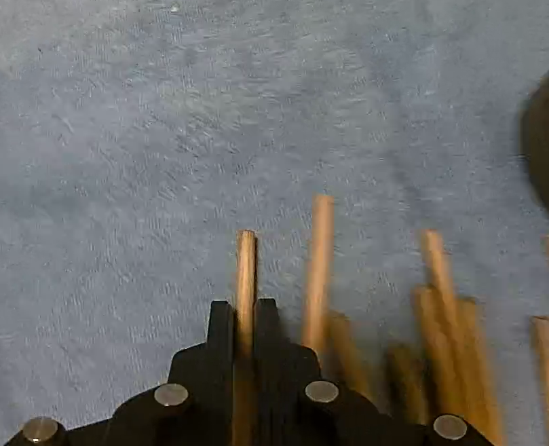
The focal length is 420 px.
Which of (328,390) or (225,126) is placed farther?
(225,126)

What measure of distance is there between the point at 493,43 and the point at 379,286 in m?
0.13

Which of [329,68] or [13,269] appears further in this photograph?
[329,68]

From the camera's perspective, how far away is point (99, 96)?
15.8 cm

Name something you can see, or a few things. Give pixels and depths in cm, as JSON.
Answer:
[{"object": "tan chopstick", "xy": [245, 283], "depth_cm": 12.8}]

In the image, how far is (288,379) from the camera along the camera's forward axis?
3.33 inches

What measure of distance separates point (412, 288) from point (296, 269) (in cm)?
4.0

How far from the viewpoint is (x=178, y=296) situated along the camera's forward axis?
0.441ft

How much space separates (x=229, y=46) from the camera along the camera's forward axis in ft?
0.54

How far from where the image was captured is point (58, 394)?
0.403ft

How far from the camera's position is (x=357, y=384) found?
123 mm

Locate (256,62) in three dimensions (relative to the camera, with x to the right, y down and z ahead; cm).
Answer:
(-0.6, -6.6, 16.2)

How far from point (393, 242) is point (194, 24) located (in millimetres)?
126

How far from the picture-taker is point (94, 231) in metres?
0.14

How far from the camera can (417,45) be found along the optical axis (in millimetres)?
165

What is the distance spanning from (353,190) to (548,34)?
0.497 feet

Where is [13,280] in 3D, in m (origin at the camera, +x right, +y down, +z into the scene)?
(-0.098, 0.023, 0.135)

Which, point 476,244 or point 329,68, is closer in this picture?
point 476,244
